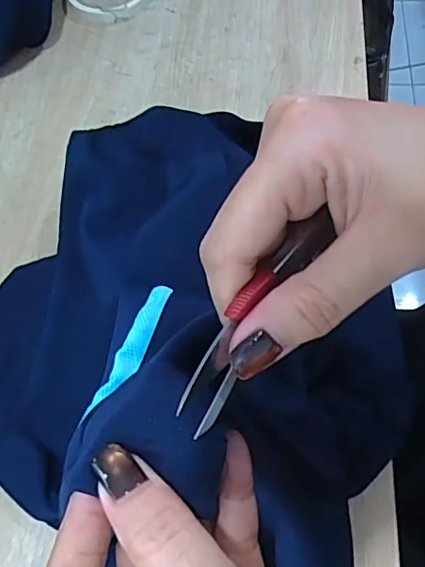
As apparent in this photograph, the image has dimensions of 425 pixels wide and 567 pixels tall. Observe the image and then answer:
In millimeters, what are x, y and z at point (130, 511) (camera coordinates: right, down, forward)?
(-23, 63, 149)

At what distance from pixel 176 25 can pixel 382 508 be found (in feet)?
1.604

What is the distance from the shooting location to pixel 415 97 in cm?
152.1

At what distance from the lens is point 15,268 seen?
433 millimetres

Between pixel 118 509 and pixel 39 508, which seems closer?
pixel 118 509

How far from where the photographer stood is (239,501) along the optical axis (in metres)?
0.175

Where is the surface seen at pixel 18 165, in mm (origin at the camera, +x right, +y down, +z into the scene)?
(-175, -107, 487)

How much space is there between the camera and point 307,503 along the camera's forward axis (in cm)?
33.7

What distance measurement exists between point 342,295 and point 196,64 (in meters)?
0.441

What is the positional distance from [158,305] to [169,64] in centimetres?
31.8

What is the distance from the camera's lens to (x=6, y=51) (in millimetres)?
526

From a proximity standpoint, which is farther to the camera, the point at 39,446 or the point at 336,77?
the point at 336,77

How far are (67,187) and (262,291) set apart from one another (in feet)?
0.919

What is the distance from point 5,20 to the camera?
51.2 cm

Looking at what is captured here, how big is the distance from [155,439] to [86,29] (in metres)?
0.519

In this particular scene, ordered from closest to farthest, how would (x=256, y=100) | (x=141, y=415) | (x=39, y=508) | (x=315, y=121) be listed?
(x=315, y=121)
(x=141, y=415)
(x=39, y=508)
(x=256, y=100)

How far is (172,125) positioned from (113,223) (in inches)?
3.55

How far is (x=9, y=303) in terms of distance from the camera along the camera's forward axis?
41.3 centimetres

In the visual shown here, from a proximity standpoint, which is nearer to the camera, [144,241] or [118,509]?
[118,509]

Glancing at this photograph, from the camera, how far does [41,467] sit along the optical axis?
353 millimetres

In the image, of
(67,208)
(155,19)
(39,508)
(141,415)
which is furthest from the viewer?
(155,19)

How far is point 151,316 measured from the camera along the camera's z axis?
0.309 m

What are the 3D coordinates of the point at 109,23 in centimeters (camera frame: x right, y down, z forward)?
(-10.8, -27.4, 56.0)
